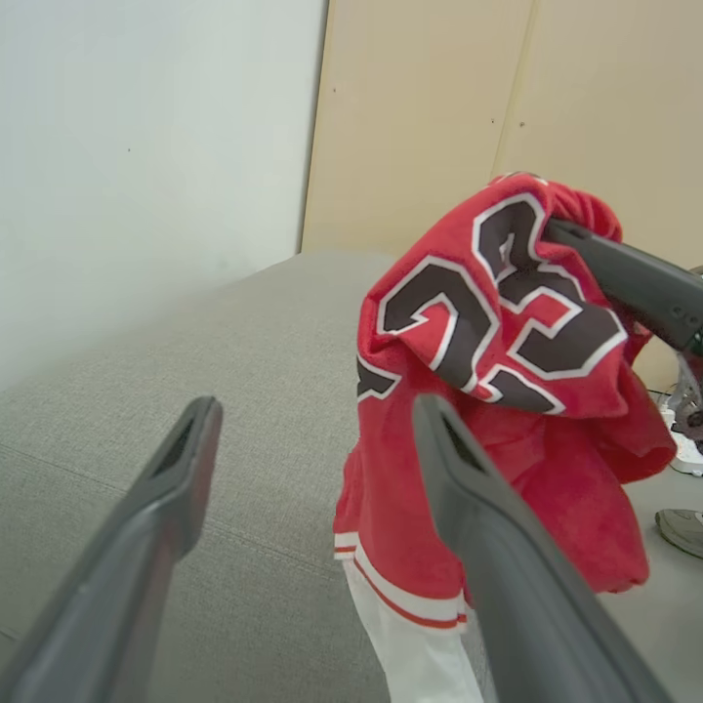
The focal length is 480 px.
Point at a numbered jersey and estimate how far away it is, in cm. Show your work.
Pixel: (493, 330)
Edge pixels: (357, 385), (662, 424)
Apparent span = sqrt((662 - 357)^2 + (424 - 385)^2) = 307 px
True span: about 11.8 cm
Depth = focal length * true span / apparent span = 480 * 11.8 / 307 = 18.4 cm
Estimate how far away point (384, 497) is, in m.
0.188
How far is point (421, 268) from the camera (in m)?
0.171
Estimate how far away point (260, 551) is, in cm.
36.6
